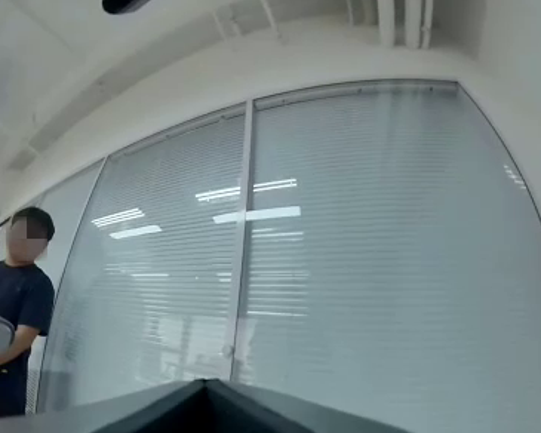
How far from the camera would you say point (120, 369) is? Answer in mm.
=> 579 mm.
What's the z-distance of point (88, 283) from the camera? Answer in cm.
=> 82.6 cm.
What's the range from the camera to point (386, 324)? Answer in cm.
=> 54.9 cm.
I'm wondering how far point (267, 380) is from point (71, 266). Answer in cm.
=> 120.9 cm.
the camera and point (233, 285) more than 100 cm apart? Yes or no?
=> No.
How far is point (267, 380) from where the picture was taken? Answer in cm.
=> 52.4 cm.
